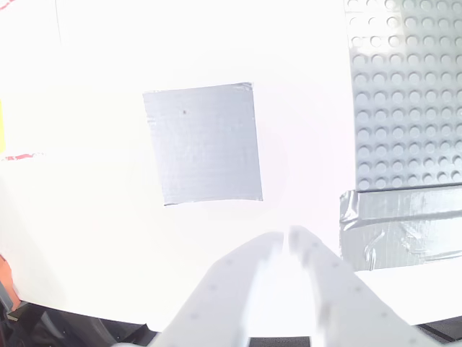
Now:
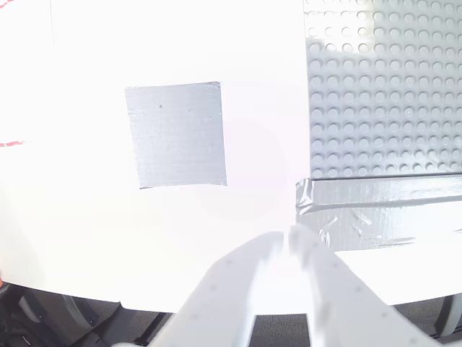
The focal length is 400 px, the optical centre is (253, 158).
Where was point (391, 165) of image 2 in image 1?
[443, 173]
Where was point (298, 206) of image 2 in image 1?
[342, 221]
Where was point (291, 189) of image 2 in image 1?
[335, 202]
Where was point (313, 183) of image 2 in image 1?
[359, 195]
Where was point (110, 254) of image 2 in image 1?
[133, 275]
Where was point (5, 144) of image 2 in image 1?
[14, 158]
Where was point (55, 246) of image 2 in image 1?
[74, 265]
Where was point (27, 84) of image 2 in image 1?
[34, 91]
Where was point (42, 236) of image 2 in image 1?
[59, 254]
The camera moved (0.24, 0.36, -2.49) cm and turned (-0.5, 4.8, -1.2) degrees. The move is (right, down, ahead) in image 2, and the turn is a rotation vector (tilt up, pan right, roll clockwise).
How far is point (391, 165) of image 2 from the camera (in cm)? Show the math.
Same point in image 1: (443, 173)
Lens distortion: too large to triangulate
Depth by eye ~ 20.0 cm
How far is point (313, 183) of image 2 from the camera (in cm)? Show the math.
Same point in image 1: (359, 195)
Lens distortion: too large to triangulate
Depth by eye ~ 20.8 cm
